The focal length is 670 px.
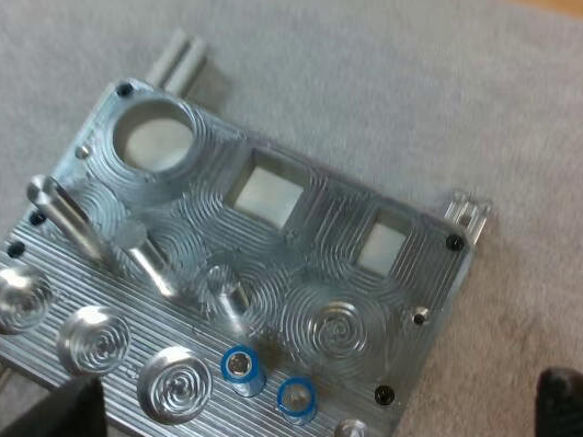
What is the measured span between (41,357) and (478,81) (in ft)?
1.104

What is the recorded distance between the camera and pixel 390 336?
0.358 meters

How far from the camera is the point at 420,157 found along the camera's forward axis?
1.492 feet

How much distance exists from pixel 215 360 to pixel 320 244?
0.086 meters

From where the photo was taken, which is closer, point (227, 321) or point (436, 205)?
point (227, 321)

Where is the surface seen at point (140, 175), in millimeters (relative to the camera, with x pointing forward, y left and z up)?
(394, 89, 25)

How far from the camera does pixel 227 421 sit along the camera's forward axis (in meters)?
0.345

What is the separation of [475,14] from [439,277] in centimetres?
22.5

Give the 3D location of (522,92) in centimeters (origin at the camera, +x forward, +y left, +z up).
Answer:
(47.0, -16.0, 8.8)

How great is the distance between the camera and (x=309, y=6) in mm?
499

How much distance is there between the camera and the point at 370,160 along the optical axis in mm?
455

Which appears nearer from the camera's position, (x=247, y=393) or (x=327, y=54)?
(x=247, y=393)

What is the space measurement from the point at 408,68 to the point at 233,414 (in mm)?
272

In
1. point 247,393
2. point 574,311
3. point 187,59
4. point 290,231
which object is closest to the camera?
point 247,393

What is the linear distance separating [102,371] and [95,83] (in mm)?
222

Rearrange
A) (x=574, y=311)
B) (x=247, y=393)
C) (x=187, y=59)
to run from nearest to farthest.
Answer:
(x=247, y=393) < (x=574, y=311) < (x=187, y=59)

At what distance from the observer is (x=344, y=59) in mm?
483

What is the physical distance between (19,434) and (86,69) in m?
0.442

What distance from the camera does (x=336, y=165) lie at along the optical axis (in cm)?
45.4

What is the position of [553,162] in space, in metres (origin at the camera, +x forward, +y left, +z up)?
(0.451, -0.175, 0.037)

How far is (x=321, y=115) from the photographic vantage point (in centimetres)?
46.8

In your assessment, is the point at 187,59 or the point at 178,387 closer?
the point at 178,387

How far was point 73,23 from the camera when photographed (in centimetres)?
49.9
